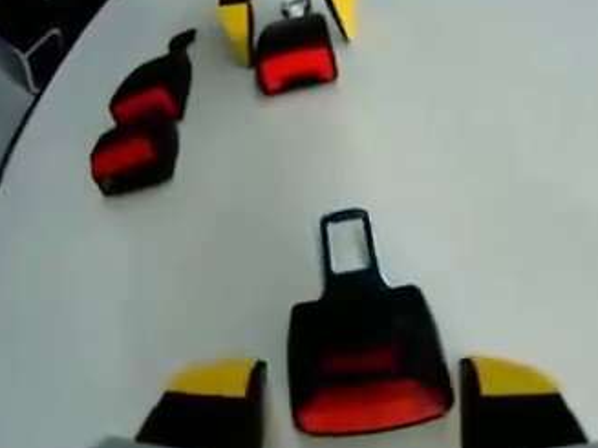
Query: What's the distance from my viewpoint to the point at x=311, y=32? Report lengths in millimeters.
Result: 222 millimeters
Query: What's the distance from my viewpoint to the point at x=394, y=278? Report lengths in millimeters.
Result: 149 millimeters
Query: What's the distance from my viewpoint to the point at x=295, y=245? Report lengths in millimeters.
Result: 170 millimeters
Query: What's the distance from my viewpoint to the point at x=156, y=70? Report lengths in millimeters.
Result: 247 millimeters
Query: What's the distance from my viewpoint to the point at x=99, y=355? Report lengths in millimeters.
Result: 160 millimeters
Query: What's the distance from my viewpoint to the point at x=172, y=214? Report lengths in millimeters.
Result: 199 millimeters
